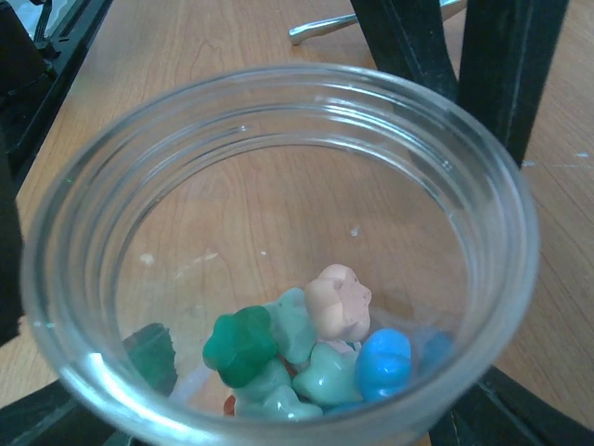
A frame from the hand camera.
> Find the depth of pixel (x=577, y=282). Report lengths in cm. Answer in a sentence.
By my estimate, pixel (x=577, y=282) is 17.1 centimetres from the camera.
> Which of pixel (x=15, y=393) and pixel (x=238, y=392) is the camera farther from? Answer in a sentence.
In terms of distance to the camera, between pixel (x=15, y=393) and pixel (x=238, y=392) the larger belongs to pixel (x=15, y=393).
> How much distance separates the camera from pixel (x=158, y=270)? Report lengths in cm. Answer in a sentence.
In this image, the depth of pixel (x=158, y=270) is roughly 18.7 centimetres.
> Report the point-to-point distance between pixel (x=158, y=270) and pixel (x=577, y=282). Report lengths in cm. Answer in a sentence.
Taking depth into account, pixel (x=158, y=270) and pixel (x=577, y=282) are 20.6 centimetres apart.
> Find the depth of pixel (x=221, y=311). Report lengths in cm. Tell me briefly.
In camera coordinates, pixel (x=221, y=311) has a depth of 17.1 centimetres.
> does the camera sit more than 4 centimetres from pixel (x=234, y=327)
Yes
